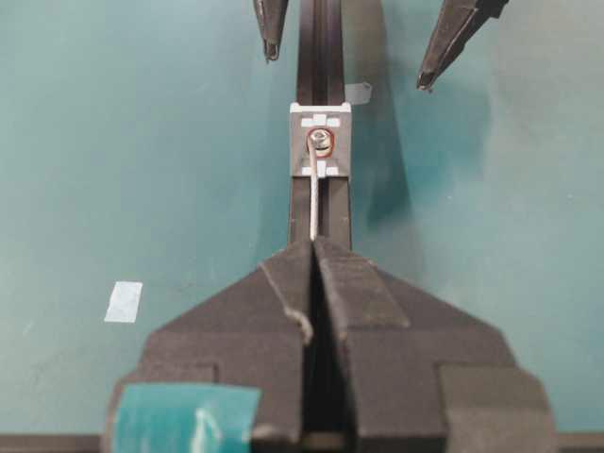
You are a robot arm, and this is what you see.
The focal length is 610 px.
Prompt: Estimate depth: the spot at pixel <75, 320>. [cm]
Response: 21.1

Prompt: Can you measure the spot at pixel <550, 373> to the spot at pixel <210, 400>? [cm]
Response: 16.0

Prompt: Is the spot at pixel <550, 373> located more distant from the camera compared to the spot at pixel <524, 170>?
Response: no

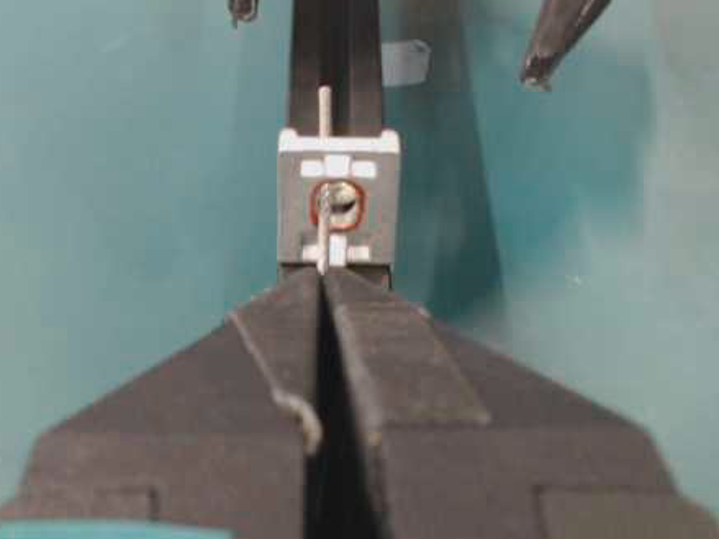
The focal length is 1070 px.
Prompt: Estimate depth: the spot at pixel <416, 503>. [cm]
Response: 7.7

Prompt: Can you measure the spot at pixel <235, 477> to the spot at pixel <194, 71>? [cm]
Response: 20.5

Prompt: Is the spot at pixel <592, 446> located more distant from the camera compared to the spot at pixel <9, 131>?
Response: no

